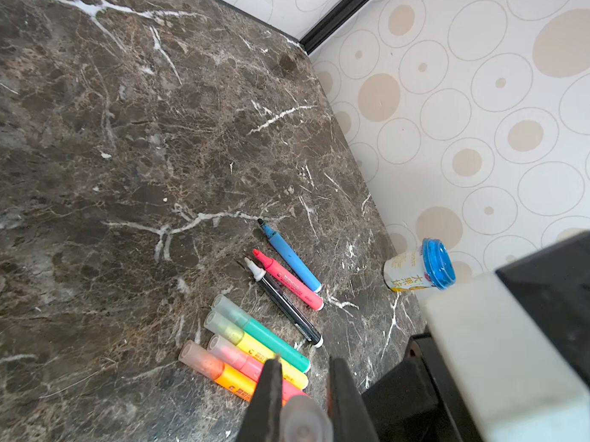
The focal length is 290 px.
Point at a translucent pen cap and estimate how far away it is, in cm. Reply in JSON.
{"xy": [226, 308], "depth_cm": 26.2}
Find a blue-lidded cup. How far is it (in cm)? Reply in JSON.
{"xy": [419, 269], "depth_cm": 52.5}
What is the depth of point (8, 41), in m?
0.214
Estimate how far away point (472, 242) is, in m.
0.671
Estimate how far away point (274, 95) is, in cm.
49.9
